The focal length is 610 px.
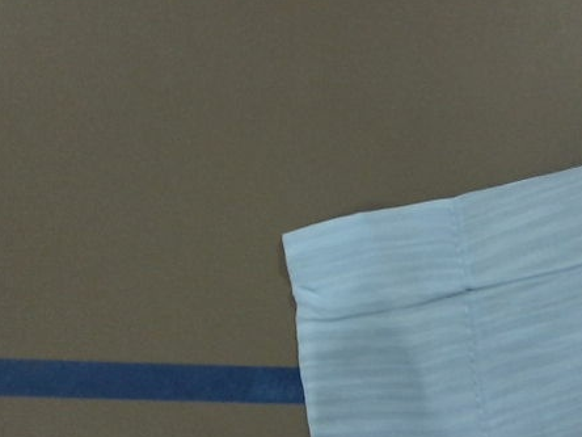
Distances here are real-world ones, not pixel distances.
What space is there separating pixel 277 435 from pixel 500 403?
0.06 metres

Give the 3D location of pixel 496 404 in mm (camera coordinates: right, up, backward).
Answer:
(57, -51, -164)

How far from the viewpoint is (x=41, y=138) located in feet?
0.58

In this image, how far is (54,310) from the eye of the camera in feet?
0.56

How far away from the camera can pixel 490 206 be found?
0.17 meters

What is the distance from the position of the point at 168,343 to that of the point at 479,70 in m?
0.12

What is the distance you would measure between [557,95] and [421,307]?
2.89 inches

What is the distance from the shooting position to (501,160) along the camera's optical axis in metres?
0.17

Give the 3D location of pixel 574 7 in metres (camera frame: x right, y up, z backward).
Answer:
(0.083, 0.062, -0.176)

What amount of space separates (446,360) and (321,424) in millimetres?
39

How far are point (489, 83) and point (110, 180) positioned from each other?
111mm

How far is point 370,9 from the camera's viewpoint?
0.581 feet

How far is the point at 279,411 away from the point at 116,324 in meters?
0.05

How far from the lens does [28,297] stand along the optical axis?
172 millimetres

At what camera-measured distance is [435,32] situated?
176mm

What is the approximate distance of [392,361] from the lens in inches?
6.55

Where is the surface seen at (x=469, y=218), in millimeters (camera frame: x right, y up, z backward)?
(51, 0, -170)

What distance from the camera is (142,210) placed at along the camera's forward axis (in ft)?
0.57
